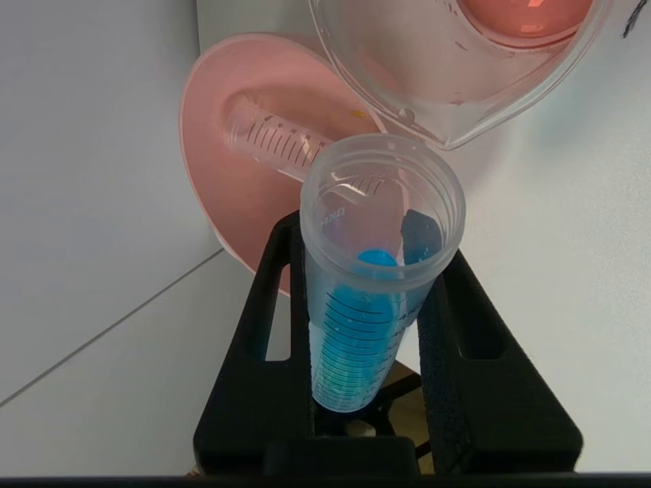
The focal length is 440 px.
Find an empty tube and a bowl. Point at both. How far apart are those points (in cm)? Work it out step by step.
Empty tube: pixel (272, 138), depth ≈ 24.9 cm
Bowl: pixel (218, 170), depth ≈ 27.8 cm
Offset in the image plane ≈ 4.0 cm
Depth offset = 27.8 - 24.9 = 2.9 cm
Total distance = sqrt(offset in the image plane^2 + depth offset^2) = sqrt(4.0^2 + 2.9^2) = 4.9 cm
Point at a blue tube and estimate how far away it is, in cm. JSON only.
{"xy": [367, 304], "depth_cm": 9.6}
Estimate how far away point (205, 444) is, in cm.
6.6
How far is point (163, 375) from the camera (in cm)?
48.1
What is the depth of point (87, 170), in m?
0.29
